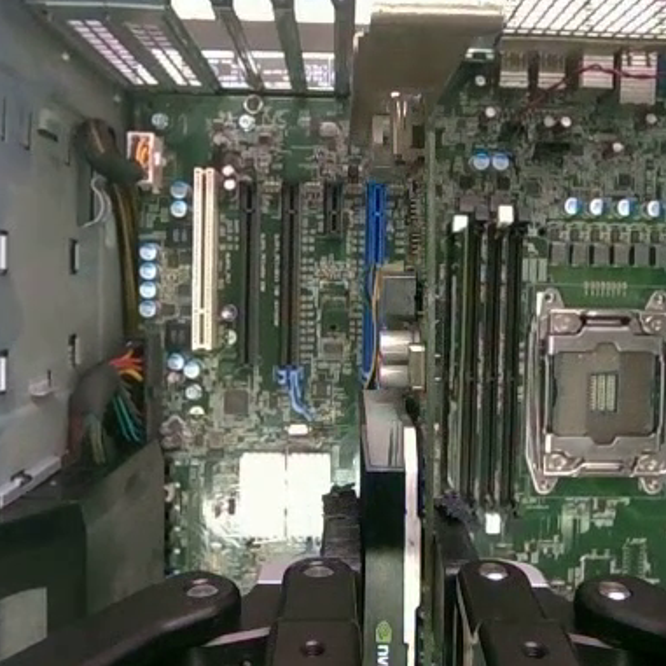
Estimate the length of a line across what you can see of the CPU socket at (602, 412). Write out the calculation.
True size ≈ 8.3 cm
Edge pixels: (602, 310), (602, 476)
Size in pixels = 476 - 310 = 166 px
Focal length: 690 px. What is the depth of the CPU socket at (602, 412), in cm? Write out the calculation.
Distance = focal length · true size / size in pixels = 690 · 8.3 / 166 = 34.5 cm
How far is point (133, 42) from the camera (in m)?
0.26
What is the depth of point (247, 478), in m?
0.34
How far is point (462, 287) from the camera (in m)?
0.34
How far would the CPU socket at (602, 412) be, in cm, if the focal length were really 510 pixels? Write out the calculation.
Distance = focal length · true size / size in pixels = 510 · 8.3 / 166 = 25.5 cm
